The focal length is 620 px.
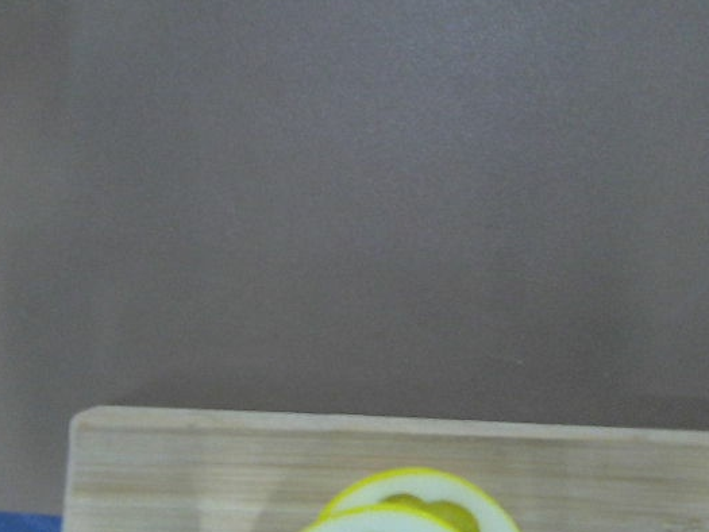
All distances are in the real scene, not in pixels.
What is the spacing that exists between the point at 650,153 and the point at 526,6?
0.06 meters

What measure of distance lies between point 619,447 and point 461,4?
5.27 inches

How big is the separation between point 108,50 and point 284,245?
0.08 m

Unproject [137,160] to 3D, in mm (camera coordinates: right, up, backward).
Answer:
(-65, 32, -184)

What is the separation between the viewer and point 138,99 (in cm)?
18.6

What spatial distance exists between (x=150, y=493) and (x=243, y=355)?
44mm

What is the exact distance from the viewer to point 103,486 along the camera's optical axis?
160mm

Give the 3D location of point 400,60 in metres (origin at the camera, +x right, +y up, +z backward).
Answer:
(0.014, 0.062, -0.189)

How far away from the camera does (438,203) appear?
0.18 meters

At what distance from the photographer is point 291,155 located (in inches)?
7.29

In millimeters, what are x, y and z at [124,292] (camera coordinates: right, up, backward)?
(-67, -8, -180)

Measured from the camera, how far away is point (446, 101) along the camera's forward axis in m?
0.19

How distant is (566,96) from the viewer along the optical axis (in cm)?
18.9

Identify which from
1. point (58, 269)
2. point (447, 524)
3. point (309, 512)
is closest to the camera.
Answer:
point (447, 524)

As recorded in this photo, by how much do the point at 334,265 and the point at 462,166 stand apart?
0.157ft

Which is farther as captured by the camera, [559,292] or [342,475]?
[559,292]

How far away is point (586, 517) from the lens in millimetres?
161

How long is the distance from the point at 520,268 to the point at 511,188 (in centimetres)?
2.4

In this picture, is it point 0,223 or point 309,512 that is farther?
point 0,223

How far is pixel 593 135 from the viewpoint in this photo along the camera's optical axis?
0.19 m

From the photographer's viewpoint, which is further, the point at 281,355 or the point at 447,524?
the point at 281,355

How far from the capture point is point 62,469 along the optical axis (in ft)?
0.57

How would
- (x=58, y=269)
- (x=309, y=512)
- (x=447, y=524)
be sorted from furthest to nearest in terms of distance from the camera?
1. (x=58, y=269)
2. (x=309, y=512)
3. (x=447, y=524)
